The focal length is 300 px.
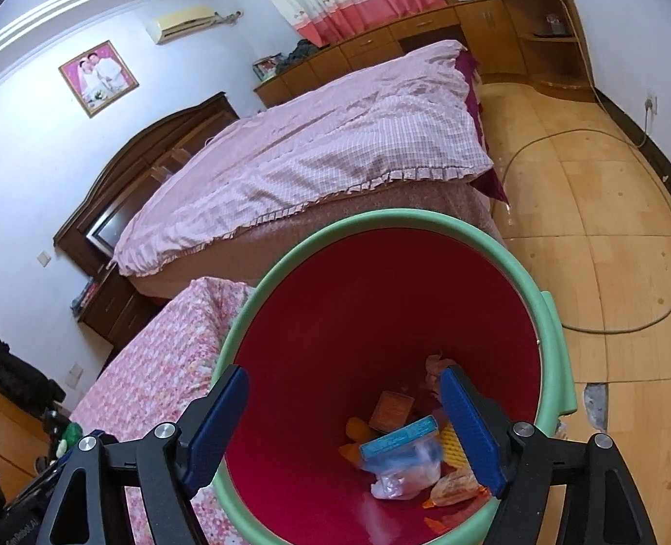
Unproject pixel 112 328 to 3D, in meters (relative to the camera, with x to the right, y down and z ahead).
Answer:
(-1.391, 0.321, 1.462)

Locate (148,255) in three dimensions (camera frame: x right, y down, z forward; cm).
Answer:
(-91.0, -9.6, 125.9)

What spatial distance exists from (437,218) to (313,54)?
308.8cm

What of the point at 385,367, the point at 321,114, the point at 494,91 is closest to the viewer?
the point at 385,367

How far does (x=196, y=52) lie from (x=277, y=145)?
246.7 centimetres

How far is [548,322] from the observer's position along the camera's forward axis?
0.121m

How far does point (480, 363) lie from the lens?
28.4 cm

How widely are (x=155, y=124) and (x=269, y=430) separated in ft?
8.729

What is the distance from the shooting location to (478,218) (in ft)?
1.764

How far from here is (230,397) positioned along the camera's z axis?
0.311 ft

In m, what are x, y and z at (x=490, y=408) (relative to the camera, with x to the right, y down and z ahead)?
(0.048, 0.042, 0.078)

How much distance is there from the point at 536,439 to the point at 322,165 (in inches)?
25.43

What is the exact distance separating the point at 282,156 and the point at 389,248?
0.783 metres

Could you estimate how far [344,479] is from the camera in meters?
0.266

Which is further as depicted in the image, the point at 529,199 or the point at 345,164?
the point at 529,199

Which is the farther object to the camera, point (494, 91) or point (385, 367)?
point (494, 91)

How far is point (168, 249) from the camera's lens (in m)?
1.066

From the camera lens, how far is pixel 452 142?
1.586 ft

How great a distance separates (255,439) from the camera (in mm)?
212

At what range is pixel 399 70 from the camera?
1066 millimetres

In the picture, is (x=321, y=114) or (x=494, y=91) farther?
(x=494, y=91)

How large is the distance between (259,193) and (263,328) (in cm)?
60.4

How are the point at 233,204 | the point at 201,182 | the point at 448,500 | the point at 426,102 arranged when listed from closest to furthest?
the point at 448,500 < the point at 426,102 < the point at 233,204 < the point at 201,182
